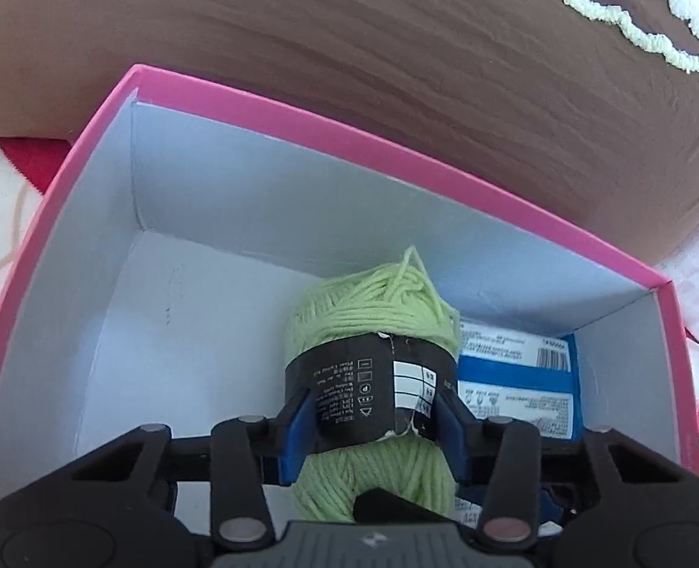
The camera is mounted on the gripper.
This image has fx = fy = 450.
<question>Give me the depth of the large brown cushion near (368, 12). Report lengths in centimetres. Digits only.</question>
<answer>17.3</answer>
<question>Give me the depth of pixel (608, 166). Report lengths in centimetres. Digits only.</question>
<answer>22.4</answer>
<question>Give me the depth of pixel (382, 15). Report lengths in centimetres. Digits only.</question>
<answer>17.4</answer>
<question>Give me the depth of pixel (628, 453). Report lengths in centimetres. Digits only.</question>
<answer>7.5</answer>
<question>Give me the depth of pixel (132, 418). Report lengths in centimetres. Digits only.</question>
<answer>18.4</answer>
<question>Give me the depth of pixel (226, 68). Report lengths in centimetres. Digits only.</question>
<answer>18.3</answer>
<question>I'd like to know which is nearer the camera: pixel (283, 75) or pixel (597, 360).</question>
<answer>pixel (283, 75)</answer>
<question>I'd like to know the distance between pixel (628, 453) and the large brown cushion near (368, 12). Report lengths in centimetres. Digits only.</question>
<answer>18.9</answer>
